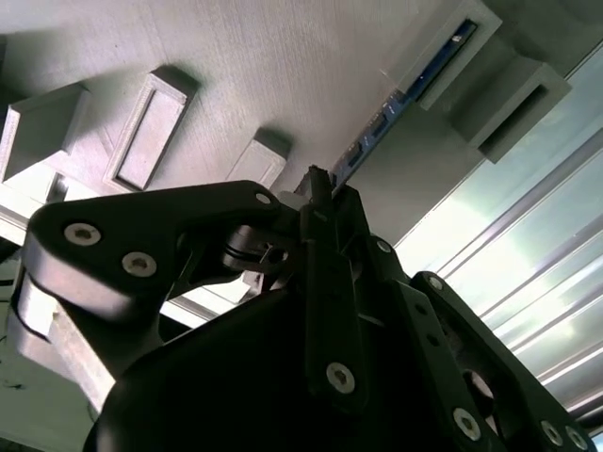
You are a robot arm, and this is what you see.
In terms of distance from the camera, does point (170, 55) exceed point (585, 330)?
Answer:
No
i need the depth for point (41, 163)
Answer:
It's roughly 7.2 inches from the lens.
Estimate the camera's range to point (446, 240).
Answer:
7.8 inches.
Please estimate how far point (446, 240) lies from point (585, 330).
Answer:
4.6 inches or so.
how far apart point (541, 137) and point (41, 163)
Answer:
9.4 inches
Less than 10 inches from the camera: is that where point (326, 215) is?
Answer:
Yes
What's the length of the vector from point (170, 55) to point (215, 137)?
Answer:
Straight line: 1.5 inches.
